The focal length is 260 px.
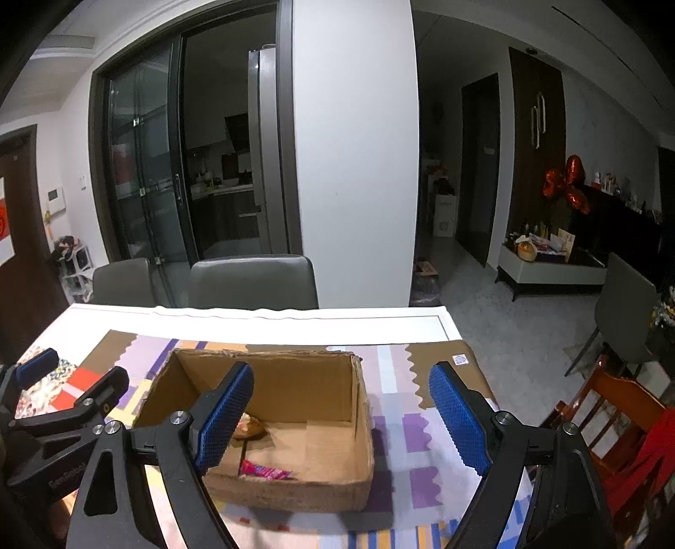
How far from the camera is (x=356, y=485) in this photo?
0.151 m

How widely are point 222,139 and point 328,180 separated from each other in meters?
2.686

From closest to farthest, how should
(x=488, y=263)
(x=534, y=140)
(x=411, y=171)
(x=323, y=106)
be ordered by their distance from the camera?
1. (x=323, y=106)
2. (x=411, y=171)
3. (x=534, y=140)
4. (x=488, y=263)

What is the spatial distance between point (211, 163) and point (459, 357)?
392.3 centimetres

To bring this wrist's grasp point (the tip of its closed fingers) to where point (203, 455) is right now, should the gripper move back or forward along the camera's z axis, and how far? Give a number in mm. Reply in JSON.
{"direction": "back", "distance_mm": 69}

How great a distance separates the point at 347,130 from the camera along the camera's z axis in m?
1.040

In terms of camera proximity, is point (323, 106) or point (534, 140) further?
point (534, 140)

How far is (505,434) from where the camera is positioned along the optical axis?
0.063m

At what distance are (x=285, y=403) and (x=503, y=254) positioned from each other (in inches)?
91.40

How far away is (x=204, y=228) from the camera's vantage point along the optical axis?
9.981ft

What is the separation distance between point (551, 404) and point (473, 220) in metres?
2.274

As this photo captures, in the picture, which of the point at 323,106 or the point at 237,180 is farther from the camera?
the point at 237,180

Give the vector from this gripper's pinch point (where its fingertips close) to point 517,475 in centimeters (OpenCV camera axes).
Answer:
(4.8, 1.5, -8.3)

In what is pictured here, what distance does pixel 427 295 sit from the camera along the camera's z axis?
1.647 meters

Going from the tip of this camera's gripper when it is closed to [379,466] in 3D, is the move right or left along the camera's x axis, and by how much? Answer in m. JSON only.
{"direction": "right", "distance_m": 0.049}

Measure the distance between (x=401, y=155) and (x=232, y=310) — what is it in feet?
3.306

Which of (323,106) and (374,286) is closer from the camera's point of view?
(323,106)

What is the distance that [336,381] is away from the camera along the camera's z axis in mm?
295

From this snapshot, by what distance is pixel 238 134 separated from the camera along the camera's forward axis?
283.2cm

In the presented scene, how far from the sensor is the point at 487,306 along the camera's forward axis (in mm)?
1863

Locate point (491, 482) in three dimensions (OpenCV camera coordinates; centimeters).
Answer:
(4.0, 5.2, 4.7)

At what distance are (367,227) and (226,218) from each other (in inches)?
102.15

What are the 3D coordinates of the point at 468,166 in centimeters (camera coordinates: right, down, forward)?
(153.0, -149.5, 260.5)

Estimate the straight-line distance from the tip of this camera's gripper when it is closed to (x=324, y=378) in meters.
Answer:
0.175

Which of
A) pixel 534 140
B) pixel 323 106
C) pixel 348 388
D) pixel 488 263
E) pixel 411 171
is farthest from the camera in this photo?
pixel 488 263

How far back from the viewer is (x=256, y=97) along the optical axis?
113.8 centimetres

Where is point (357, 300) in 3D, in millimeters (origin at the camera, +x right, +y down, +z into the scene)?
(94, 56, 1491)
